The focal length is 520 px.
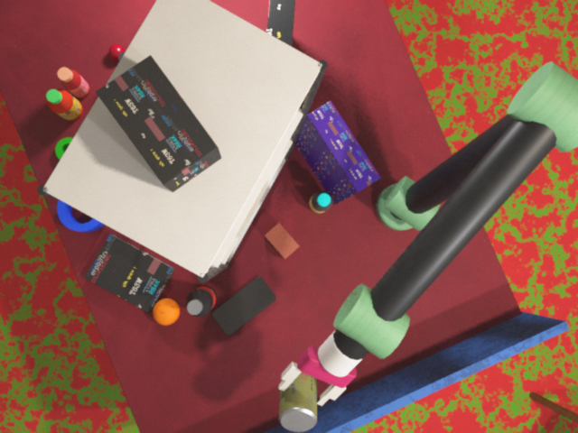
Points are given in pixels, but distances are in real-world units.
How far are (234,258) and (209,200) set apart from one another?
684 millimetres

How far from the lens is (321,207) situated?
1.24 m

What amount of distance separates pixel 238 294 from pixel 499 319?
2.215 ft

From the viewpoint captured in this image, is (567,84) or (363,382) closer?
(567,84)

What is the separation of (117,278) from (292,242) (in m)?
0.43

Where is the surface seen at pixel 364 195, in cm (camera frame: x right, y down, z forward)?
(19.4, -5.5, 134.4)

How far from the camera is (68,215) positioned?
1.25m

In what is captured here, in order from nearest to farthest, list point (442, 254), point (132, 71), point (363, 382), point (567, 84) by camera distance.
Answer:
point (132, 71) < point (567, 84) < point (442, 254) < point (363, 382)

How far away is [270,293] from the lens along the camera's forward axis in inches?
51.26

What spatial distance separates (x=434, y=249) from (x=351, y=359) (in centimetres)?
25.8

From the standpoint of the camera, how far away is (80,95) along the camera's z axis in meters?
1.28

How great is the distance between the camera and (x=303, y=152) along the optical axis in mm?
1305

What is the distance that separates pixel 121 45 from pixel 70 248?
0.53 meters

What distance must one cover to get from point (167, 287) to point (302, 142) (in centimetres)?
48.7

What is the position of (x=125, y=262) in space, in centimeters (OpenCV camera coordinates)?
(-39.8, 11.3, 126.8)

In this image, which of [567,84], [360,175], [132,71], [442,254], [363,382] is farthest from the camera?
[363,382]

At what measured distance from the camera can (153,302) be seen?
49.86 inches

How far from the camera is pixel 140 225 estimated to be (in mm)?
630

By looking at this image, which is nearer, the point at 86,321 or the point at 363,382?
the point at 363,382

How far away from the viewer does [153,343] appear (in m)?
1.28

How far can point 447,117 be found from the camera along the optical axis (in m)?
2.06

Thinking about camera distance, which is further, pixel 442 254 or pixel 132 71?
pixel 442 254

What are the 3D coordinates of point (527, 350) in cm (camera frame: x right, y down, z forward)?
(92.7, 52.1, 202.5)
